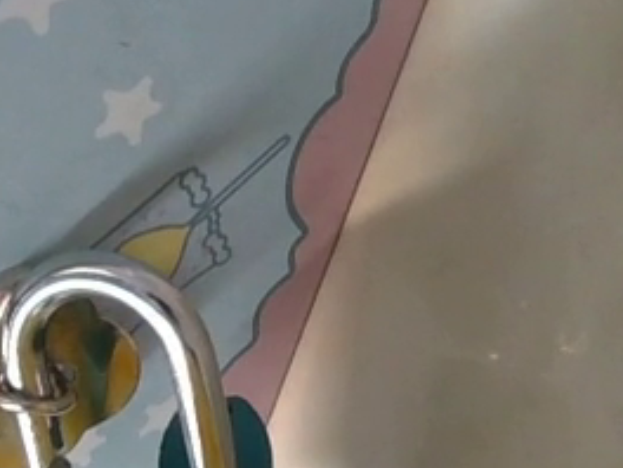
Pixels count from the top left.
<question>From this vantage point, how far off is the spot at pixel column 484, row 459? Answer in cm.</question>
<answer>10 centimetres</answer>
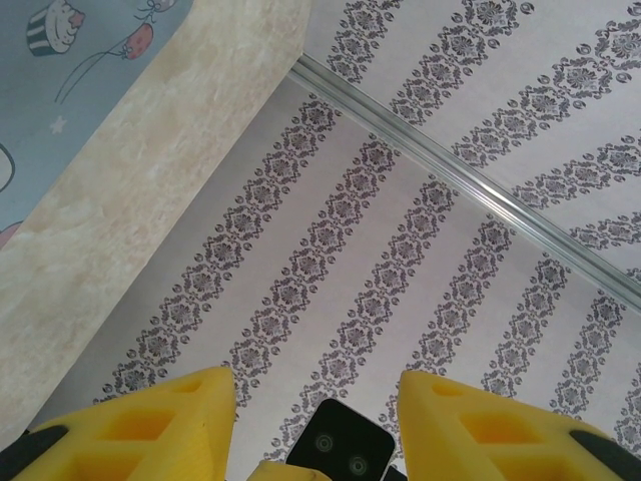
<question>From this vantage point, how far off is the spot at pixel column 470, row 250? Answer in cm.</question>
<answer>73 centimetres</answer>
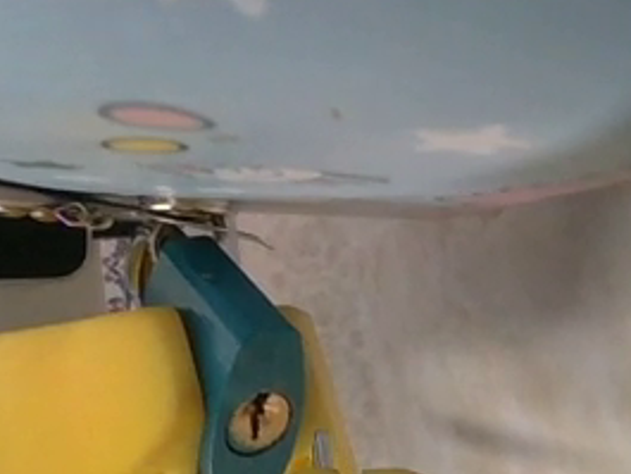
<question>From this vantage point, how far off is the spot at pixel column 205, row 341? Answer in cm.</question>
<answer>11 centimetres</answer>
